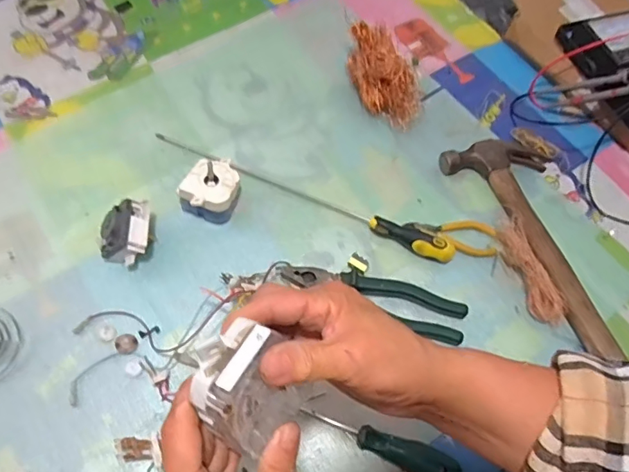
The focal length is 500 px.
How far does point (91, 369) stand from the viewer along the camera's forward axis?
1.654 ft

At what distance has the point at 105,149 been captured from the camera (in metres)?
0.62

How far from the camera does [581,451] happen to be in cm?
28.4

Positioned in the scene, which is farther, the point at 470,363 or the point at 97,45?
the point at 97,45

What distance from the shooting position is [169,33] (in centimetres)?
71.0

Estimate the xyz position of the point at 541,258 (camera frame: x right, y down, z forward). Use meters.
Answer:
(0.250, 0.024, 0.560)

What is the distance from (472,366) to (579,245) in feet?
1.17

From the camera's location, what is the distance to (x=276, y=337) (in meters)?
0.28

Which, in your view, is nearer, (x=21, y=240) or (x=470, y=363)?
(x=470, y=363)

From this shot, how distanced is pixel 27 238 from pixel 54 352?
0.14 m

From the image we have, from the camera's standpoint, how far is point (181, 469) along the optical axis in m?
0.26

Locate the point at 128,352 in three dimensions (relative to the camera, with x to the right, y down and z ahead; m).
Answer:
(-0.190, 0.119, 0.510)

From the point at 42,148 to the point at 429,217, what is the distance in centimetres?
48.3

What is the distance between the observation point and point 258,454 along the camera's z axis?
0.916ft

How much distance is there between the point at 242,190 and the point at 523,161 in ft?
1.14

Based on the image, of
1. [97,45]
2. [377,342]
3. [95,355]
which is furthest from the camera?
[97,45]

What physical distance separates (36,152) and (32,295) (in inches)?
7.51

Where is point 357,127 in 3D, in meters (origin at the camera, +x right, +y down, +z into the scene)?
(0.056, -0.141, 0.658)

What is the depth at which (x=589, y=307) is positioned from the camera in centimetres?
53.7

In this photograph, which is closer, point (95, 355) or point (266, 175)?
point (95, 355)

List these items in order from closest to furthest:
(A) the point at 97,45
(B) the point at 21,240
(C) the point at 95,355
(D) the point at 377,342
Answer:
(D) the point at 377,342 → (C) the point at 95,355 → (B) the point at 21,240 → (A) the point at 97,45

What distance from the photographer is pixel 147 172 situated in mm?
613

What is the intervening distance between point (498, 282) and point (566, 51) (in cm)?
33.8
